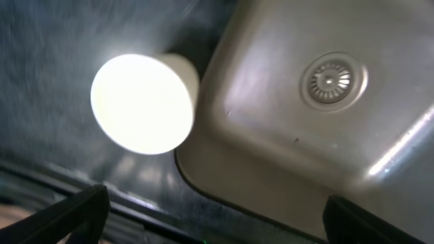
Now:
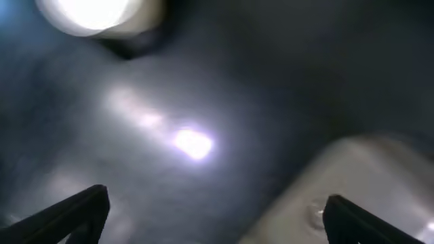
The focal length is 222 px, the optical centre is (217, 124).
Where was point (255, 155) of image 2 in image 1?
out of view
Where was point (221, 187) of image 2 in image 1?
[109, 16]
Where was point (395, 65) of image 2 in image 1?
out of view
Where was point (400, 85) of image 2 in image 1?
out of view
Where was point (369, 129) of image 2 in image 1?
out of view
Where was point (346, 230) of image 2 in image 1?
on the gripper
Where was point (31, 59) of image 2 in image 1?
out of view
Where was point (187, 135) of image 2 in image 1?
out of view
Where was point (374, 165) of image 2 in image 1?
out of view
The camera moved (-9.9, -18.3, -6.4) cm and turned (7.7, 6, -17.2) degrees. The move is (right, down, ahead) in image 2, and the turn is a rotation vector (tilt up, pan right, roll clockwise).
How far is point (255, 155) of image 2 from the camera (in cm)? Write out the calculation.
Same point in image 1: out of view, so can't triangulate
Estimated depth: about 26.3 cm
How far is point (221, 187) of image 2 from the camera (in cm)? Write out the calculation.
Same point in image 1: (109, 16)
Lens distortion: small
Without the rotation = (109, 16) rotated by (-7.7, -6, 17.2) degrees = (120, 17)
Parallax in y = 17 - 187 = -170 px
Pixels from centre = 17 - 124 = -107 px
Depth = (focal length * move down - pixels from centre * move ahead) / parallax = (222 * (-18.3) - (-107) * (-6.4)) / (-170) = (-4062.6 - 684.8) / (-170) = -4747.4 / (-170) = 27.9 cm
